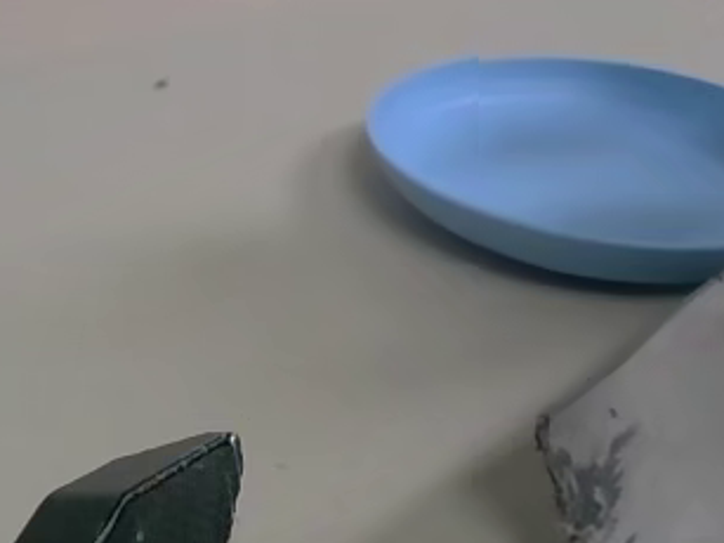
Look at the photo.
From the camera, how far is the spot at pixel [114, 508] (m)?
approximately 0.075 meters
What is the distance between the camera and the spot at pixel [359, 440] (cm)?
approximately 22.5 centimeters
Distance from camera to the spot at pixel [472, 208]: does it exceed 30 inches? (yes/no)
no
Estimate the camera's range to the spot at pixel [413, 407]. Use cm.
approximately 23.7 centimeters
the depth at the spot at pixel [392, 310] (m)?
approximately 0.280 meters
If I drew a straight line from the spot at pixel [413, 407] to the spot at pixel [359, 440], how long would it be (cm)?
approximately 1.9 centimeters
